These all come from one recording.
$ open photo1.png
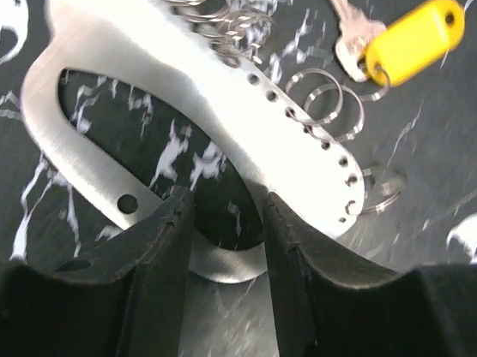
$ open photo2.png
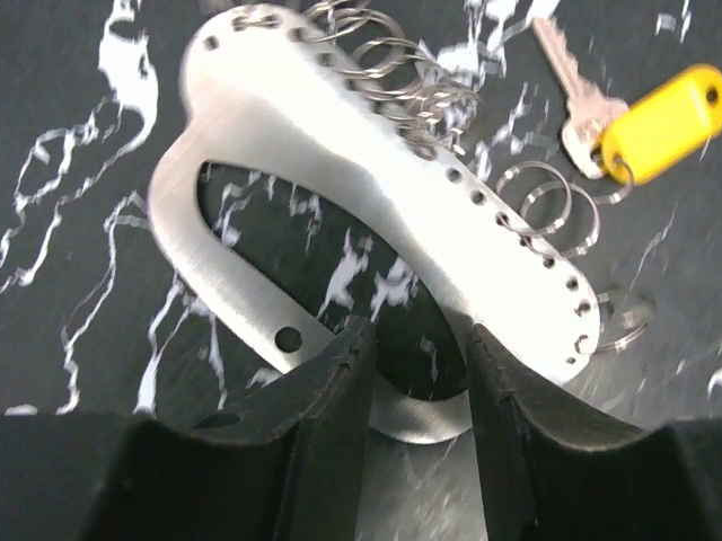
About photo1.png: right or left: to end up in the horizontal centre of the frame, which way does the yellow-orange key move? left
